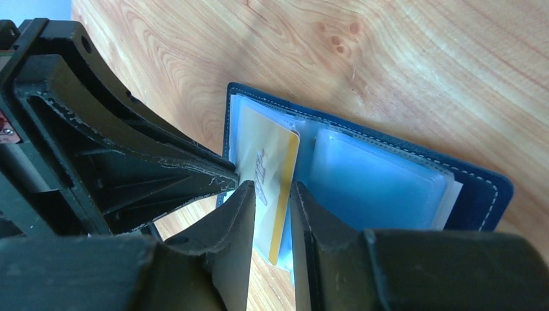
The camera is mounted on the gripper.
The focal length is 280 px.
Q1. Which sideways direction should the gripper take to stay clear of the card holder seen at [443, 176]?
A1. left

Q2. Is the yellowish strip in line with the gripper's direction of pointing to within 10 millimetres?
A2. no

